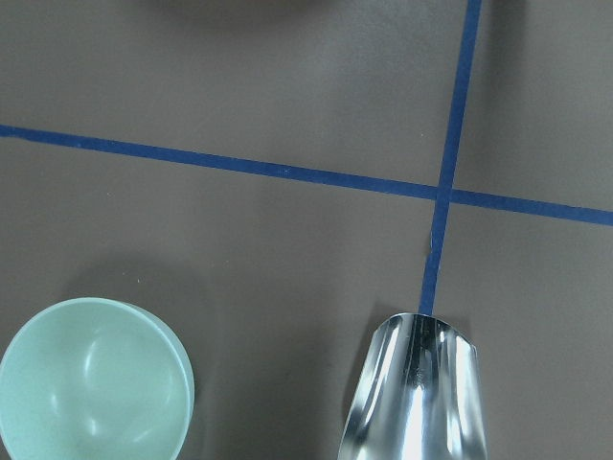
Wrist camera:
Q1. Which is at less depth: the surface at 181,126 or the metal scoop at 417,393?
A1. The metal scoop at 417,393

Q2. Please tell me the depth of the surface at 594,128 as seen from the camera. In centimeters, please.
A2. 31.5 cm

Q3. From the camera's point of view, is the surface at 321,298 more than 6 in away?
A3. Yes

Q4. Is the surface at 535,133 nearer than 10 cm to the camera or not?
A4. No

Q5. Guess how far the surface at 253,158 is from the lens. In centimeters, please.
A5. 34.0 cm

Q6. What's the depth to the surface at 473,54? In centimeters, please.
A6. 32.5 cm

